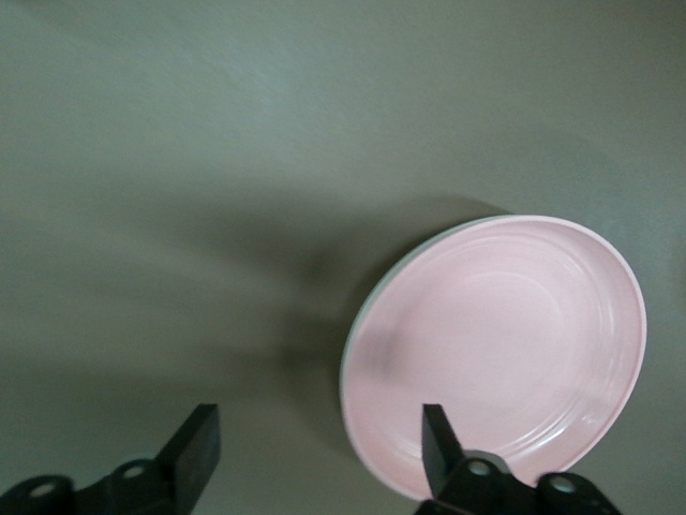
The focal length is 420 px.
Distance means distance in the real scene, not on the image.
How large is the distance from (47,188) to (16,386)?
11.6cm

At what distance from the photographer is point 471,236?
0.239 metres

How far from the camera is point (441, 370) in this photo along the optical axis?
0.269 m

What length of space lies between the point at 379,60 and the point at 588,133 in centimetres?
13.8

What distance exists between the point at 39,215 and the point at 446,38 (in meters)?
0.237

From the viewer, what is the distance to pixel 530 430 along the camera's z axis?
0.290 meters

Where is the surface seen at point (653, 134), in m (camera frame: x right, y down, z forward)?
(0.195, -0.081, 0.262)

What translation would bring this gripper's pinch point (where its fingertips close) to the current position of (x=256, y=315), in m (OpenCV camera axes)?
(-0.043, -0.030, 0.084)

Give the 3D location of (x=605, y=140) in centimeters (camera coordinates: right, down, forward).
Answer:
(16.2, -7.6, 25.8)

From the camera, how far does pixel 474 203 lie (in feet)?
0.831

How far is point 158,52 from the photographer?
206 mm

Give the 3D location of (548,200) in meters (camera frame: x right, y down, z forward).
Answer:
(0.127, -0.039, 0.261)

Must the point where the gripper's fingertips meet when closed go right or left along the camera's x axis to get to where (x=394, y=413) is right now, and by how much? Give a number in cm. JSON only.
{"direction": "right", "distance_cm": 4.2}

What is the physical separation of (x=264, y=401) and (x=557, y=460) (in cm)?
21.1

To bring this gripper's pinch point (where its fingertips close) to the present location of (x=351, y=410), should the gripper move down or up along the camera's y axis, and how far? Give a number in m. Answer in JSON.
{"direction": "down", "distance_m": 0.026}

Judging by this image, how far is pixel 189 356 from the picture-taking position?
0.247 meters

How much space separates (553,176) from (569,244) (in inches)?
1.71

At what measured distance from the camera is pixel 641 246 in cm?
28.1

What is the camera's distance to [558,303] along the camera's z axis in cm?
26.9

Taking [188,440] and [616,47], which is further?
[616,47]

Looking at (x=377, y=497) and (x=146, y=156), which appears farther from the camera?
(x=377, y=497)

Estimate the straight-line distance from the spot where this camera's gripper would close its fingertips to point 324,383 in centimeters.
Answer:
10.3

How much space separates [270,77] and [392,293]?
13.5cm

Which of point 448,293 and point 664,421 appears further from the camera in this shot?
point 664,421

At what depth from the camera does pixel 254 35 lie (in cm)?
21.2

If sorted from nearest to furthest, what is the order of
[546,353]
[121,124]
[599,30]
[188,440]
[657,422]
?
[188,440] → [121,124] → [599,30] → [546,353] → [657,422]

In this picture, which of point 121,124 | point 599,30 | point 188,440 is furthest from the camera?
point 599,30
